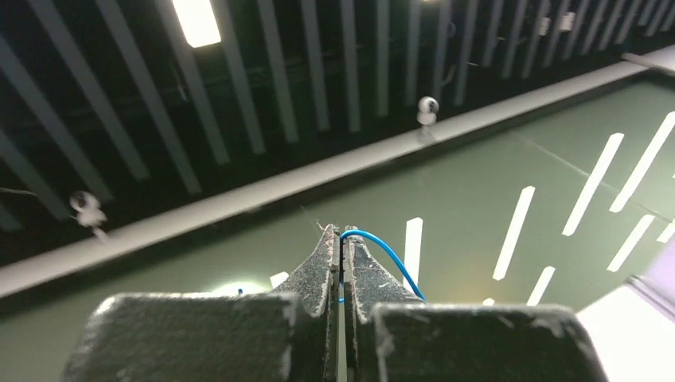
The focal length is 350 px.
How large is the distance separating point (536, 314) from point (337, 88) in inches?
60.99

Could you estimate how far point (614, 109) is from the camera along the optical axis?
1.850 meters

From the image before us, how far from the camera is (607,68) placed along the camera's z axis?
6.884 ft

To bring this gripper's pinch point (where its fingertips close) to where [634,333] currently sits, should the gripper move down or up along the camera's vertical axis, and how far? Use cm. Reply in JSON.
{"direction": "down", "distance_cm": 32.7}

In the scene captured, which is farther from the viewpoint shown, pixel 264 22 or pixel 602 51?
pixel 602 51

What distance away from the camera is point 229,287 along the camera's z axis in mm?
1156

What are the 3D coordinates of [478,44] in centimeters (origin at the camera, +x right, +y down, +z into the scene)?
(68.0, -73.6, 171.2)

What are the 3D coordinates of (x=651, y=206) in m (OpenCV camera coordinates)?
(1.195, 0.060, 1.317)

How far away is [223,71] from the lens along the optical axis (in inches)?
49.00

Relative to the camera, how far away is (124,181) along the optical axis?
1.239 meters

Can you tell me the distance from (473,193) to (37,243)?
5.337ft

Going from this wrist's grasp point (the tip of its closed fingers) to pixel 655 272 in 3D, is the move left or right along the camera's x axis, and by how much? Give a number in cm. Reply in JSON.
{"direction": "right", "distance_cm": 79.2}

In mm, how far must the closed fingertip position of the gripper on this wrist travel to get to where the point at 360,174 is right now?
1338

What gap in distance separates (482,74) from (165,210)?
65.68 inches

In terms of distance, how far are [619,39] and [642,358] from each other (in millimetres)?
2128

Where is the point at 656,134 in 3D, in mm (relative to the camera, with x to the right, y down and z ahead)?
(1533, -279, 1664)

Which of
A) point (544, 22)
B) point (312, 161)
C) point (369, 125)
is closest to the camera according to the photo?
point (312, 161)

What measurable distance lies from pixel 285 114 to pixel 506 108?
3.837ft

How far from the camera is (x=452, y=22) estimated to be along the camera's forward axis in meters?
1.595

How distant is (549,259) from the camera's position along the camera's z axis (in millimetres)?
1163

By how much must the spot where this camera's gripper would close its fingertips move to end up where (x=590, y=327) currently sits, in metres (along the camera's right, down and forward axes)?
(0.615, 0.320, 0.696)

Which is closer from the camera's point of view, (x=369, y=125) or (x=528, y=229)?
(x=528, y=229)

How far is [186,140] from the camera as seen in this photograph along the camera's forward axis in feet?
4.181

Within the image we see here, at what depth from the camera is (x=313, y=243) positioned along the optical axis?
4.193 ft

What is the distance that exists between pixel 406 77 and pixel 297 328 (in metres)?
1.698

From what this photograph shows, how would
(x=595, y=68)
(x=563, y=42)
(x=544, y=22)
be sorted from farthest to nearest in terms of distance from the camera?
(x=595, y=68)
(x=563, y=42)
(x=544, y=22)

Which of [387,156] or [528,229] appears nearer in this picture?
[528,229]
